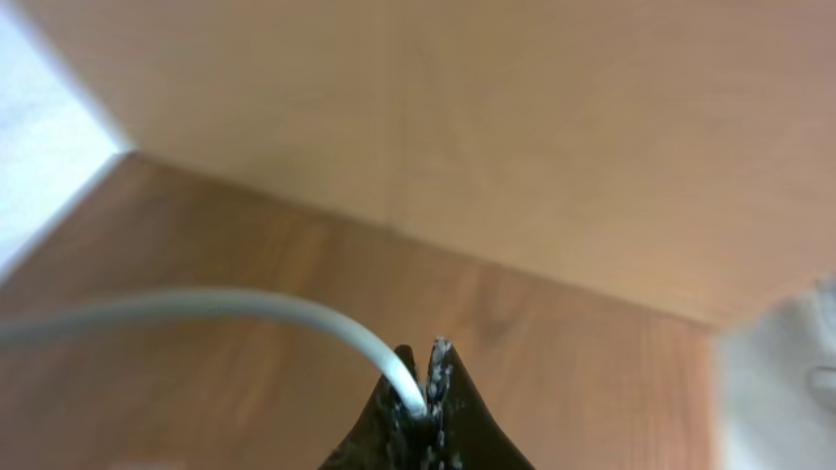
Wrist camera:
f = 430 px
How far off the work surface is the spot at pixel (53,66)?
160 mm
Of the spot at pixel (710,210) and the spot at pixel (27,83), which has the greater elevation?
the spot at pixel (710,210)
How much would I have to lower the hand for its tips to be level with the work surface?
362 mm
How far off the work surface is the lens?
461 mm
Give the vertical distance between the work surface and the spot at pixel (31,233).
22 mm
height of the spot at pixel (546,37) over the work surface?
309 mm
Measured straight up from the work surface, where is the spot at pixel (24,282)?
0 mm
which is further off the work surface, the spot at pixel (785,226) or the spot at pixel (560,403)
the spot at pixel (785,226)
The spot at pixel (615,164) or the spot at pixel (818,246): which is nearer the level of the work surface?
the spot at pixel (818,246)
